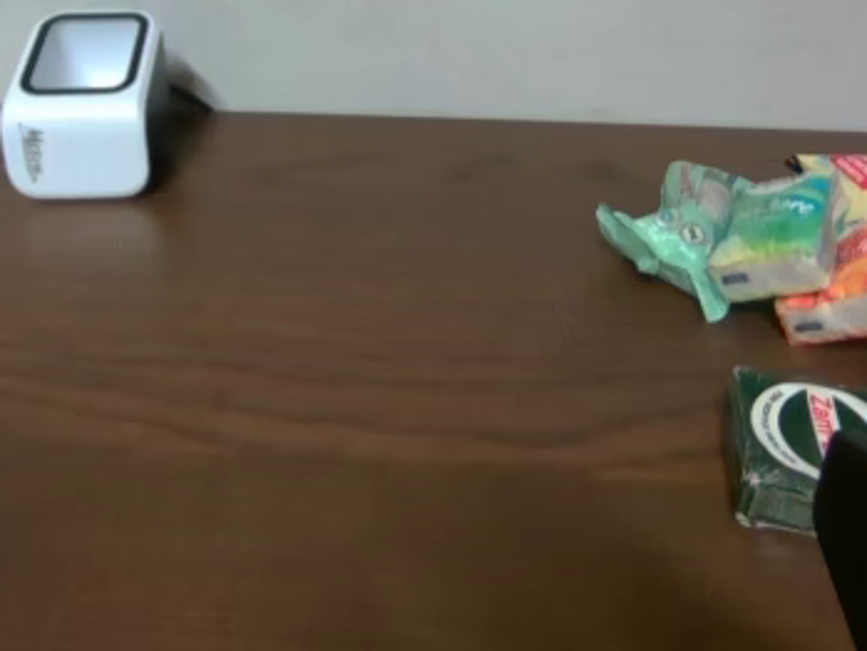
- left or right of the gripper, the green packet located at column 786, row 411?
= right
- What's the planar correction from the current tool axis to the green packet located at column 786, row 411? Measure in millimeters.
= right by 156 and down by 125
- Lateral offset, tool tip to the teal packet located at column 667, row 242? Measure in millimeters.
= right by 144
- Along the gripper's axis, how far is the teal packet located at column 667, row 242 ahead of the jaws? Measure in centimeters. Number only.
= 30.8
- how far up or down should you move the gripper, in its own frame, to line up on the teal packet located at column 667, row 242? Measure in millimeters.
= down by 108
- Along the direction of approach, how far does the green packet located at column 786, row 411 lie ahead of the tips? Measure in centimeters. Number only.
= 18.7
